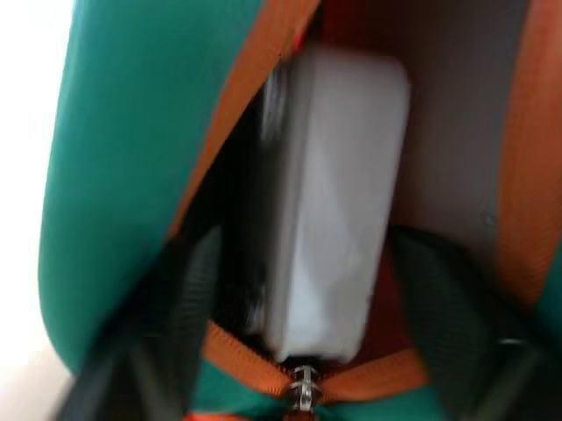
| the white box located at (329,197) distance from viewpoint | 3 inches. |
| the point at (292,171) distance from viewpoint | 3 inches. |
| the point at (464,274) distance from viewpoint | 3 inches. |
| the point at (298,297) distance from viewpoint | 3 inches. |
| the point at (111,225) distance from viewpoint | 3 inches. |
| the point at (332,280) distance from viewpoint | 3 inches. |
